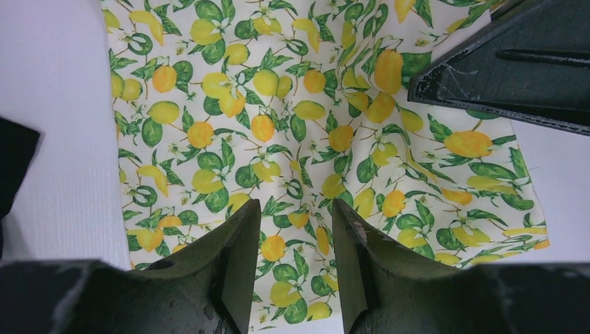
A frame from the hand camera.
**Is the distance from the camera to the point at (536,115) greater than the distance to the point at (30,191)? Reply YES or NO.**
NO

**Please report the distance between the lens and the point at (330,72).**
26.2 centimeters

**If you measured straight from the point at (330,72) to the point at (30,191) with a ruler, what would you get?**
27.6 centimeters

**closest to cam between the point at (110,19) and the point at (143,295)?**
the point at (143,295)

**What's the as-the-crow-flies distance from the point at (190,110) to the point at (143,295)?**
23.8 centimeters

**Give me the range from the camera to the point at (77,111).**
25.4 centimeters

